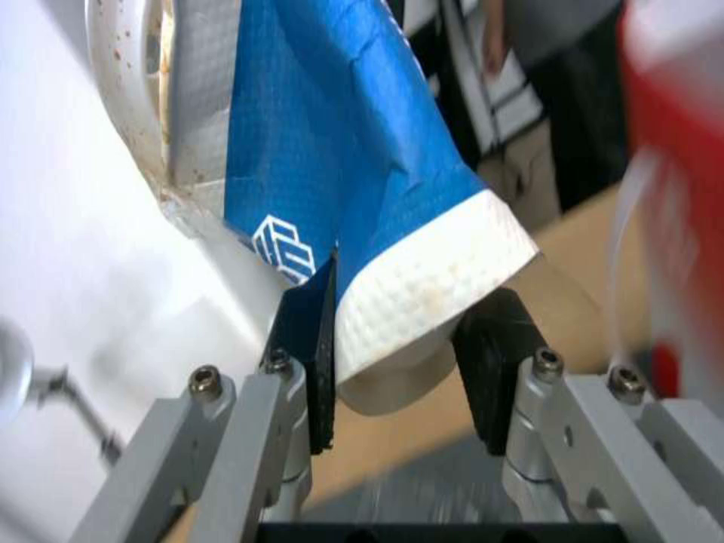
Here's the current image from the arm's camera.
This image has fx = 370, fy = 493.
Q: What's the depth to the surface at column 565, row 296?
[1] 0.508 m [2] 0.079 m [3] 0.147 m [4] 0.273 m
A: 1
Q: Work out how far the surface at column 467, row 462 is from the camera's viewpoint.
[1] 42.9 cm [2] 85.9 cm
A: 1
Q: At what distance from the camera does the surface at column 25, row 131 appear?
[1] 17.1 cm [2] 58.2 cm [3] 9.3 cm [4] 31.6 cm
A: 2
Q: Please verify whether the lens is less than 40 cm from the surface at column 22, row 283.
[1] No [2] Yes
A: 1
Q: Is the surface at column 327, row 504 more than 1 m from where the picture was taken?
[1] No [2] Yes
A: 1
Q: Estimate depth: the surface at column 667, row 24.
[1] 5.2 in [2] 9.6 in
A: 2
